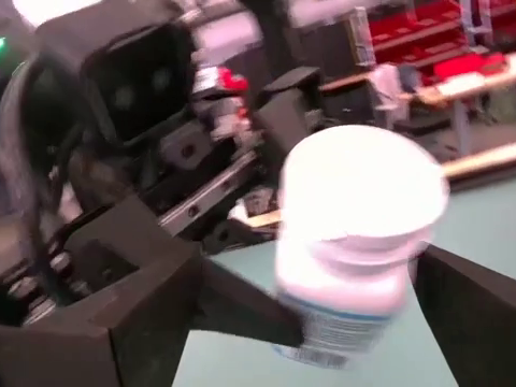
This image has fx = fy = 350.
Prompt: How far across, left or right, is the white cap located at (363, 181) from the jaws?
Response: I'd say 0.5 inches right.

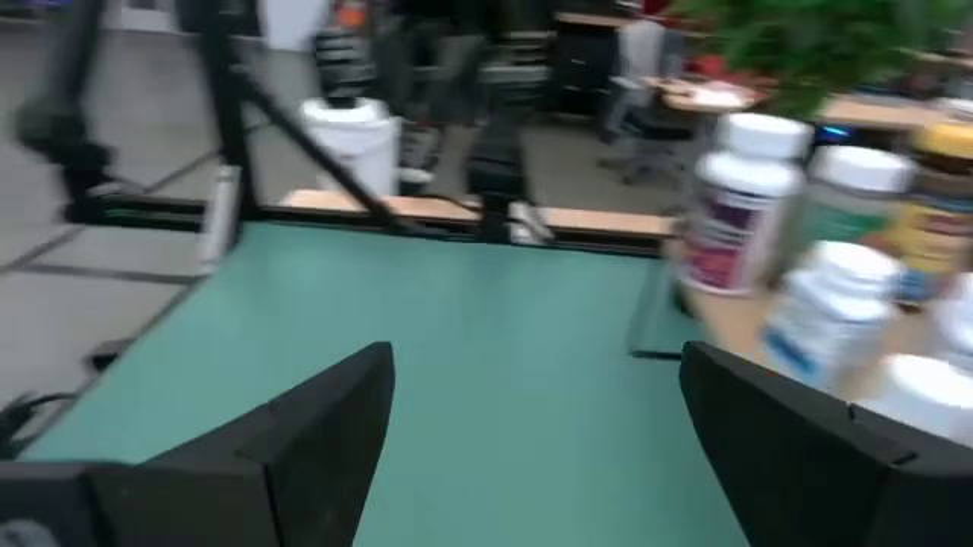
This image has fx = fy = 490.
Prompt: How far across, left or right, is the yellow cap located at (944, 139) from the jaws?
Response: I'd say 12.0 inches right.

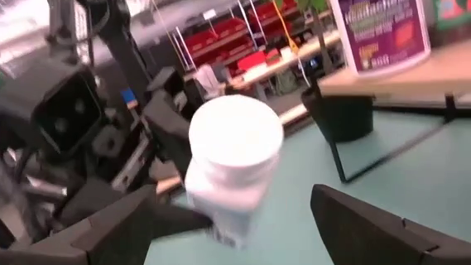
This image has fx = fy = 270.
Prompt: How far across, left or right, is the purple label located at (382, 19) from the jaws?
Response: I'd say 5.3 inches right.

